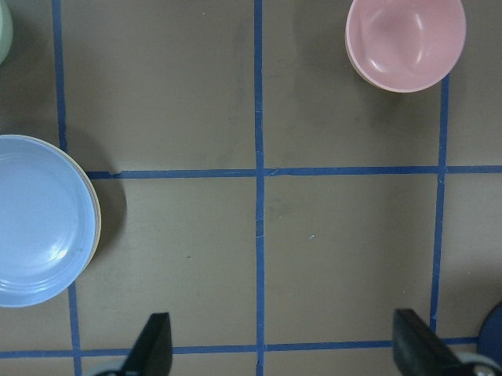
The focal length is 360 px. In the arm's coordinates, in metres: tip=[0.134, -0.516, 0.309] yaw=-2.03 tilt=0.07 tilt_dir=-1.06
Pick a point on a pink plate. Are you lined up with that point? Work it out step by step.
Pink plate: at (403, 43)
Going straight down, the gripper lands at: (253, 219)
Gap right in the picture ≈ 0.191 m
Gap up in the picture ≈ 0.216 m
Picture right, in the arm's axes = (cos(yaw), sin(yaw)) = (cos(-2.03), sin(-2.03)) = (-0.443, -0.896)
Picture up, in the arm's axes = (-sin(yaw), cos(yaw)) = (0.896, -0.443)
Move = gap right × picture right + gap up × picture up = 0.191 × (-0.443, -0.896) + 0.216 × (0.896, -0.443) = (0.109, -0.267) m
Goal = tip + move = (0.134, -0.516) + (0.109, -0.267) = (0.243, -0.783) m
Length of the move = √(0.109² + (-0.267)²) = 0.288 m
Lined up (within 0.02 m)? 0.288 ≥ 0.02, so no
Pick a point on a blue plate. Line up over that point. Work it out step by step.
Blue plate: at (49, 207)
Going straight down, the gripper lands at: (253, 219)
Gap right in the picture ≈ -0.257 m
Gap up in the picture ≈ 0.025 m
Picture right, in the arm's axes = (cos(yaw), sin(yaw)) = (cos(-2.03), sin(-2.03)) = (-0.443, -0.896)
Picture up, in the arm's axes = (-sin(yaw), cos(yaw)) = (0.896, -0.443)
Move = gap right × picture right + gap up × picture up = -0.257 × (-0.443, -0.896) + 0.025 × (0.896, -0.443) = (0.136, 0.219) m
Goal = tip + move = (0.134, -0.516) + (0.136, 0.219) = (0.270, -0.297) m
Length of the move = √(0.136² + 0.219²) = 0.258 m
Already lined up (within 0.02 m)? 0.258 ≥ 0.02, so no
